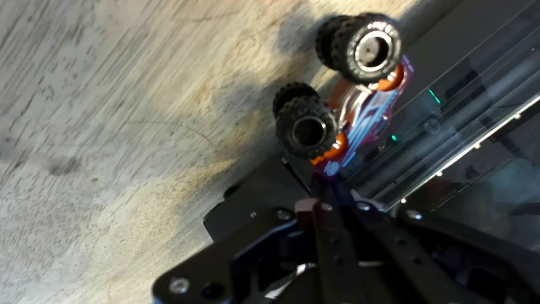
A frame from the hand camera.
In terms of distance to the camera, which is greater: pixel (5, 200) or pixel (457, 60)? pixel (457, 60)
If I'm looking through this camera, how far away is pixel (236, 177) in mm? Leave out the unit. 239
Compute the depth of pixel (74, 23) in camera coordinates. I need it in mm. Leave out the unit. 102
